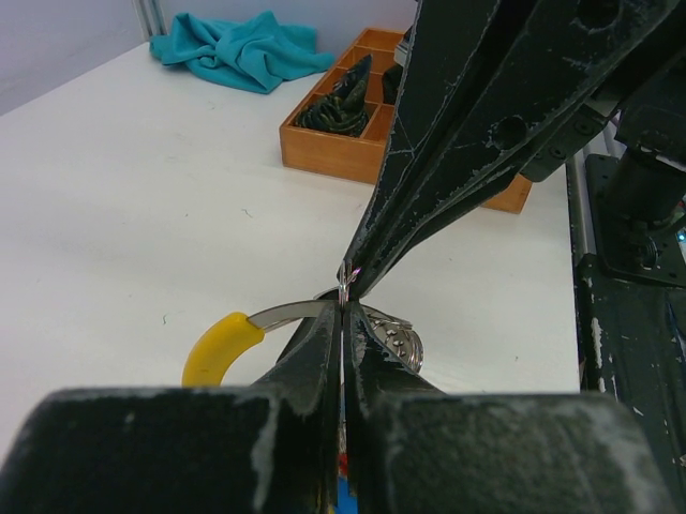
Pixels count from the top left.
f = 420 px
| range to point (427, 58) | 106 millimetres |
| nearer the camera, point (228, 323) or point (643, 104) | point (228, 323) |
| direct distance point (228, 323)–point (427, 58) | 111 millimetres |
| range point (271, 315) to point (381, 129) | 390 millimetres |
